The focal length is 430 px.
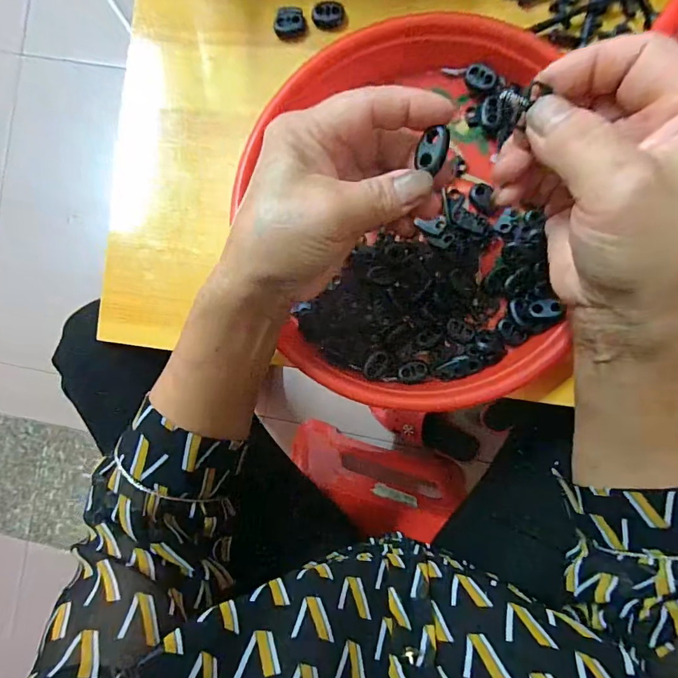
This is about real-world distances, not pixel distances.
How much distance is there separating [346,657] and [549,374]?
0.706 ft

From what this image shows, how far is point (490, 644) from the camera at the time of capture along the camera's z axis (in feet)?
0.707

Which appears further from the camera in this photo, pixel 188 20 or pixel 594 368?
pixel 188 20

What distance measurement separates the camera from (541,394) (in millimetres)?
304

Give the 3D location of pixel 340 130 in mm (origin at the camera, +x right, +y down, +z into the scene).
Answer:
(-1, -93, 209)

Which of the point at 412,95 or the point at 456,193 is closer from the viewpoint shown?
the point at 412,95

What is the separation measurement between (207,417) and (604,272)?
0.208m

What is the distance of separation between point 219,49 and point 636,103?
308 millimetres

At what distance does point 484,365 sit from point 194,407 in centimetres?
18.8

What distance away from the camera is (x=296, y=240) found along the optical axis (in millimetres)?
202

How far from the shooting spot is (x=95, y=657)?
0.567ft

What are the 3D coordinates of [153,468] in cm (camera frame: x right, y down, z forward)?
(-11.5, 8.0, 24.9)

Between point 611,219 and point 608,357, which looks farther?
point 608,357

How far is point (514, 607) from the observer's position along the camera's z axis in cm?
23.0

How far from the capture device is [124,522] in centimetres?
23.9

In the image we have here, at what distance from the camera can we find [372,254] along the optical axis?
30.1 centimetres

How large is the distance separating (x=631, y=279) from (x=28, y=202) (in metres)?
1.174

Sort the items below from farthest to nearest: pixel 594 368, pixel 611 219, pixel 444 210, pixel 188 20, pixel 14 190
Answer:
pixel 14 190 > pixel 188 20 > pixel 444 210 > pixel 594 368 > pixel 611 219

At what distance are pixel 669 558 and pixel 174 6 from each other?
498 millimetres

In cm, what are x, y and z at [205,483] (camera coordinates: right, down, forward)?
(-8.8, 9.6, 26.7)

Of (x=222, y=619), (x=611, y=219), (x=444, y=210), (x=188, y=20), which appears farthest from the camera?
(x=188, y=20)

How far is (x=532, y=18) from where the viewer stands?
12.51 inches

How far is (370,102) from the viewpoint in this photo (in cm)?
20.7
